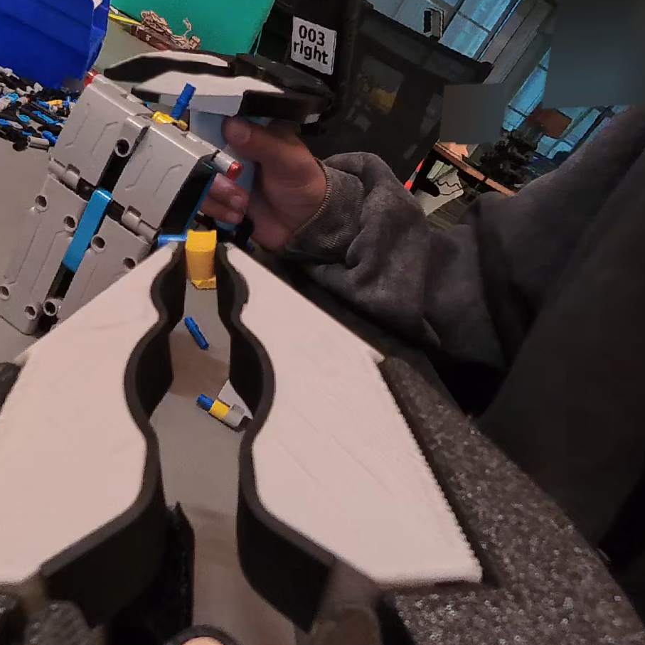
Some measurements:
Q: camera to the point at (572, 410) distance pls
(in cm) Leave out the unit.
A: 34.2
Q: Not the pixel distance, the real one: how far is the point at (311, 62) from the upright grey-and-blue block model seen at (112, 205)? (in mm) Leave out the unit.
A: 242
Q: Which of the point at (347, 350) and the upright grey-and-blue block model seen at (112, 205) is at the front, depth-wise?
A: point at (347, 350)
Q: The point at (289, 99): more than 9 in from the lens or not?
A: yep
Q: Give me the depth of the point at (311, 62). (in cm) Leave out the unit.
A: 40.6
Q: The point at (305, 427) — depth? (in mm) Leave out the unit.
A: 84
